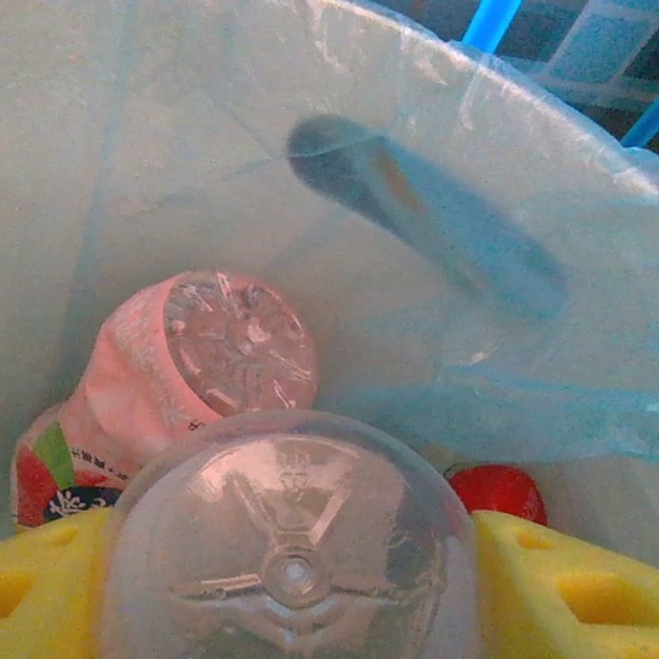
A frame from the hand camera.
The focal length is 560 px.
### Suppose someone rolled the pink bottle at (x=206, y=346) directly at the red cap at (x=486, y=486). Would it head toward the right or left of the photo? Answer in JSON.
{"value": "right"}

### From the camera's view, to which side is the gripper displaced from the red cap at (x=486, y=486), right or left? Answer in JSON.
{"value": "left"}

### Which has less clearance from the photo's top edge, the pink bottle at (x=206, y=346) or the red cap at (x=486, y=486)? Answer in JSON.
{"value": "the pink bottle"}

